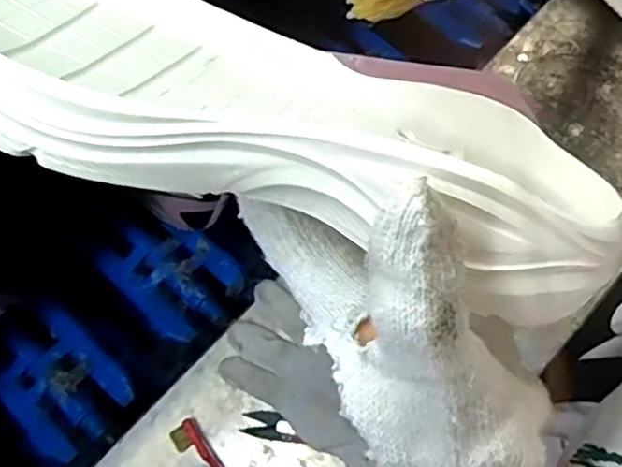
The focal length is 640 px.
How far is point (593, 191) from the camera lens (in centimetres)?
20.9

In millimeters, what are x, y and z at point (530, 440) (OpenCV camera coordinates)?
(72, 68, 201)

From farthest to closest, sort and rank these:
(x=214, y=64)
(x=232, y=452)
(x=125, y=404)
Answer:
(x=125, y=404), (x=232, y=452), (x=214, y=64)

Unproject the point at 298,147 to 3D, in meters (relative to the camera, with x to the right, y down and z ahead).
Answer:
(-0.002, -0.024, 0.178)

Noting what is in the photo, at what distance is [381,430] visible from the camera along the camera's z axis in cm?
19.4

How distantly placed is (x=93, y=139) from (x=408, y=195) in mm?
81

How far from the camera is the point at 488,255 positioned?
173 mm

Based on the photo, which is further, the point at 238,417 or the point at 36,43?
the point at 238,417

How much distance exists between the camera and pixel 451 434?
190 millimetres

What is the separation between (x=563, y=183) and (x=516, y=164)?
0.019 meters

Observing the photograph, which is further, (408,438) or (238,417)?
(238,417)

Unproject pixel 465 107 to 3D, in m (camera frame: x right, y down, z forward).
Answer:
(0.057, -0.046, 0.227)

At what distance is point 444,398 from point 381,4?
12.8 centimetres

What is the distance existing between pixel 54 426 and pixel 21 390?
0.046 m

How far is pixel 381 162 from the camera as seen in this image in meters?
0.171

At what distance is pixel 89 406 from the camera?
0.639 metres

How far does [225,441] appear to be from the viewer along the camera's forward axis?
578 mm

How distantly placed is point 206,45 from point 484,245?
0.124m

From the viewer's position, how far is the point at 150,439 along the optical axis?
583mm

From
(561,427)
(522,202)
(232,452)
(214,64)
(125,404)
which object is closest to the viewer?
(522,202)

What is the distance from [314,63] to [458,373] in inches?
4.79

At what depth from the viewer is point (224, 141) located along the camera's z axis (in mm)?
179

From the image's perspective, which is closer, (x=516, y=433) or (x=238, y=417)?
(x=516, y=433)
